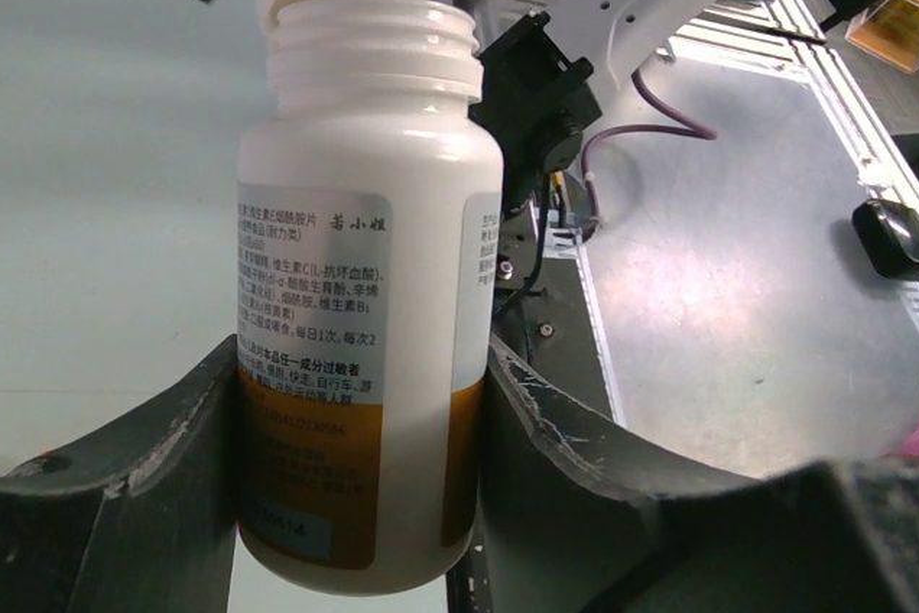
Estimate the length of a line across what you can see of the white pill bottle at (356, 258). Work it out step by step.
Actual span ≈ 4.5 cm
Edge pixels: (239, 258), (494, 258)
Span in pixels = 494 - 239 = 255 px
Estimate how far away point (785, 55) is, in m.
0.79
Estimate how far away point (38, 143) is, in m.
0.45
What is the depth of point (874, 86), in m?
2.56
